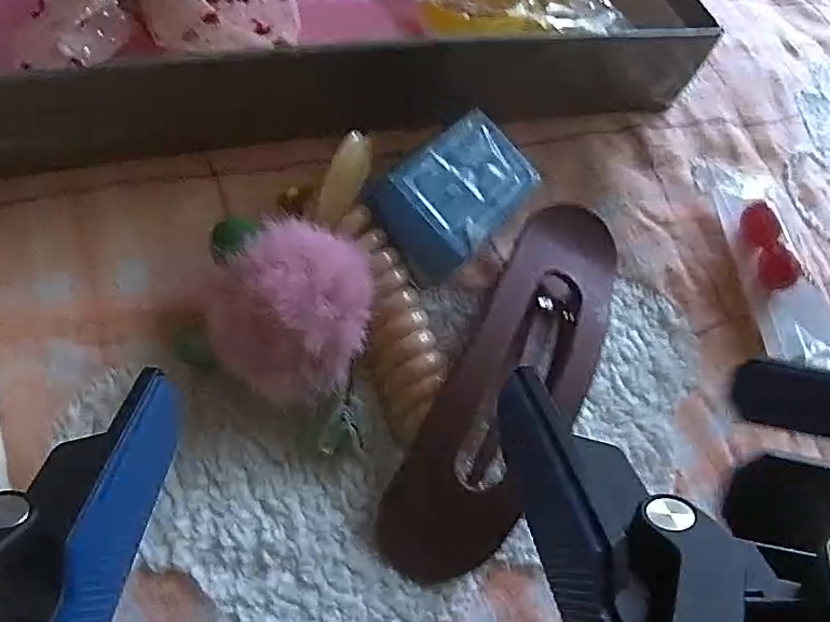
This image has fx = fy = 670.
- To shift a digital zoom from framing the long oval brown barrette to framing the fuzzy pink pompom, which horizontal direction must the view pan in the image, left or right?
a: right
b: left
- b
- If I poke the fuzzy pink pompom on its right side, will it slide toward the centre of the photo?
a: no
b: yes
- a
